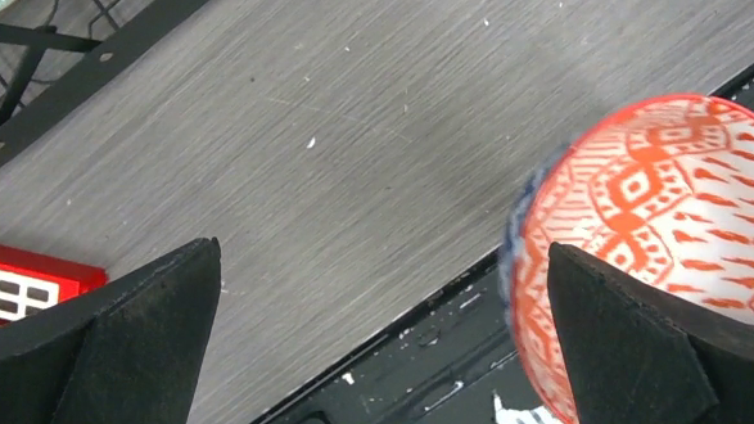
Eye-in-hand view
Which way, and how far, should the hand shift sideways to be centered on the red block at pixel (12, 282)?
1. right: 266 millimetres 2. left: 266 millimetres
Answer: 2
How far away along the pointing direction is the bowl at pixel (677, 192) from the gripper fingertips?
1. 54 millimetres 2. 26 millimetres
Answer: 1
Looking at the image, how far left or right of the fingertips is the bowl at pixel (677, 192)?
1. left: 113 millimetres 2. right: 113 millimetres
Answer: 2
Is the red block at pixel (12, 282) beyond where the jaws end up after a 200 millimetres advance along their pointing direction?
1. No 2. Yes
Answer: 1
